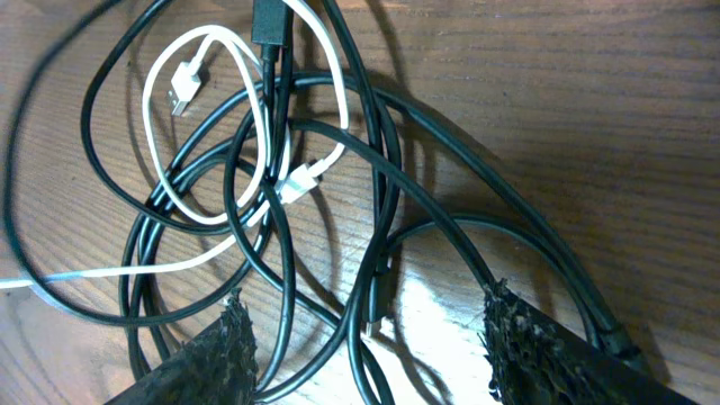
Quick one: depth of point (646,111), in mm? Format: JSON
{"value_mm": 105}
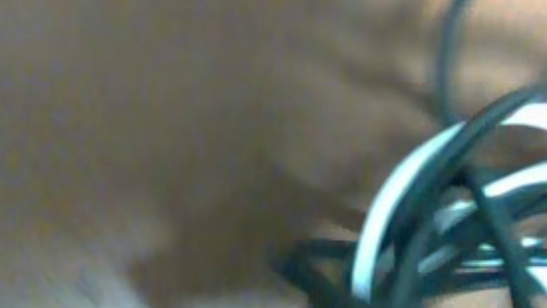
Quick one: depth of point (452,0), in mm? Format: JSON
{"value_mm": 168}
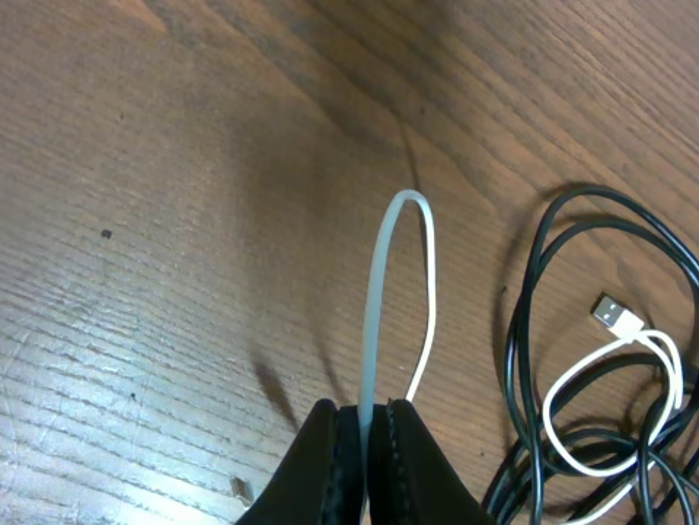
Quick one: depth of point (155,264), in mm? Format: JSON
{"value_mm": 186}
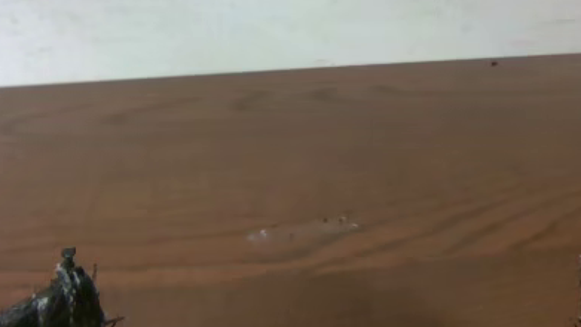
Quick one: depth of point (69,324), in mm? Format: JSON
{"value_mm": 91}
